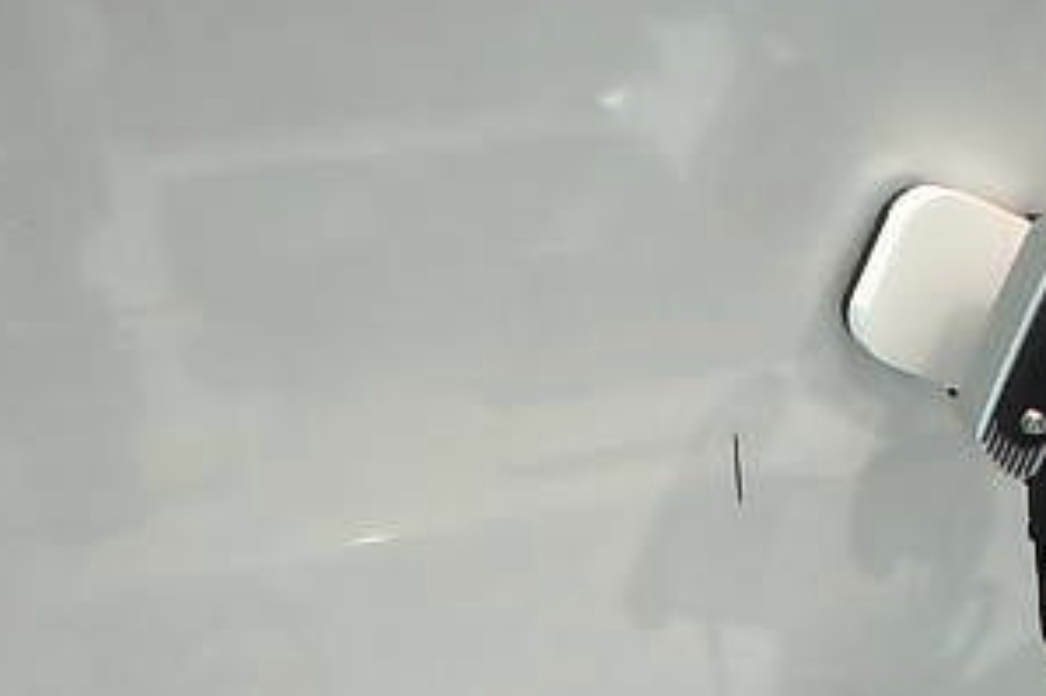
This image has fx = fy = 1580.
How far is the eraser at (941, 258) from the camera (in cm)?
51.8
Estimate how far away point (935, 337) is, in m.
0.54
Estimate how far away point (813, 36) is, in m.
0.49
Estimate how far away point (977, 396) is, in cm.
46.4
